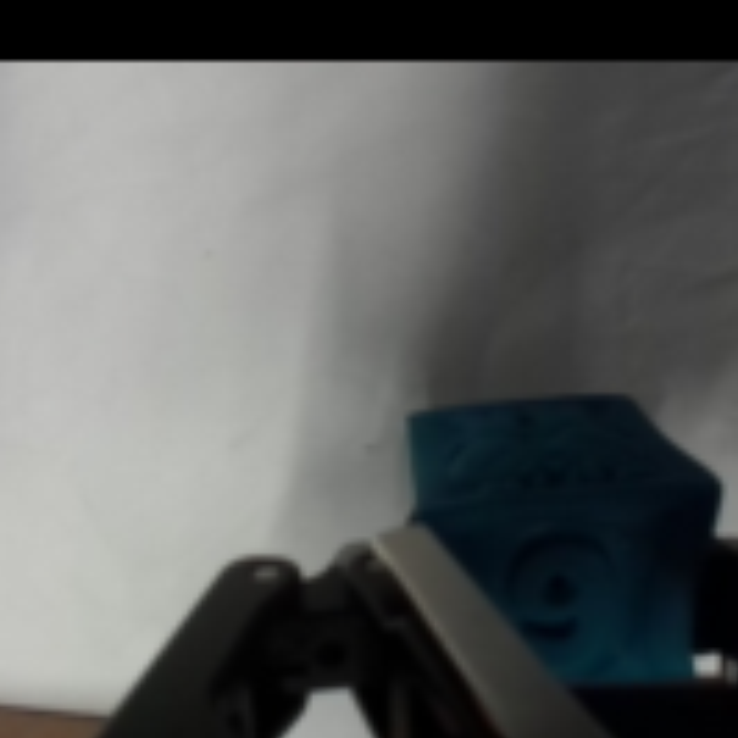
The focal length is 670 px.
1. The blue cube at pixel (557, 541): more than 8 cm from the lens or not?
yes
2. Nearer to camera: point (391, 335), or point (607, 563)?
point (607, 563)
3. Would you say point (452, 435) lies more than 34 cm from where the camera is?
no
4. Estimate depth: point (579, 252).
18.2 cm
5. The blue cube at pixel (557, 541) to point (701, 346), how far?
9.5 cm
